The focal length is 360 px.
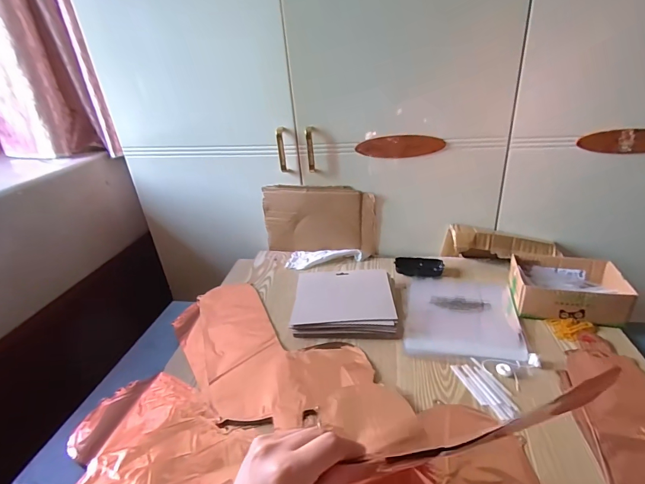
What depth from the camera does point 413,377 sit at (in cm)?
58.2

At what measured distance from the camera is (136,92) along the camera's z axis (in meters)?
1.003

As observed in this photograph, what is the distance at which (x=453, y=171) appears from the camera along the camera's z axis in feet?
2.690

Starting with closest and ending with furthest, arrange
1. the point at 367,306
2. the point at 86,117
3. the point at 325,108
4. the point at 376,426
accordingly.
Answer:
the point at 376,426
the point at 367,306
the point at 325,108
the point at 86,117

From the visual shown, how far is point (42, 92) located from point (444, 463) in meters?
1.314

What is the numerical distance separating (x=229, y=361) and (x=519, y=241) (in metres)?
0.678

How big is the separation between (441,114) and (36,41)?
3.661 feet

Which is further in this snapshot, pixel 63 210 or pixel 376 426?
pixel 63 210

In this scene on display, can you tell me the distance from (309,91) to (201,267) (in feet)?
2.106

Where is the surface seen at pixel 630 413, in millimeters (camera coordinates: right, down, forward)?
(428, 238, 481)

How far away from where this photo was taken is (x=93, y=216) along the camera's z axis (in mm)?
1091

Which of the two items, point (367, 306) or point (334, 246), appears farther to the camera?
point (334, 246)

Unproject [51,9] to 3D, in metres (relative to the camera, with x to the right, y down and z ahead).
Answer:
(-0.755, -0.652, 1.053)

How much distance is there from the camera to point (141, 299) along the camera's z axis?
1227mm

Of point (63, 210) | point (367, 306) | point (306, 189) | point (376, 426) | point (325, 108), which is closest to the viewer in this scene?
point (376, 426)

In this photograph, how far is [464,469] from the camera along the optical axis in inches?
17.59

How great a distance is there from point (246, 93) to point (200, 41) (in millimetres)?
179

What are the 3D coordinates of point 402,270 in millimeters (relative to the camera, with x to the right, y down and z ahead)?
(187, 67, 830)

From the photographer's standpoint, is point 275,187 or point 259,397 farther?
point 275,187

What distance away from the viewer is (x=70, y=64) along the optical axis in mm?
1096

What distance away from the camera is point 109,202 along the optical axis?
44.96 inches

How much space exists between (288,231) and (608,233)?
82.0cm

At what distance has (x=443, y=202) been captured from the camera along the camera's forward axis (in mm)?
851
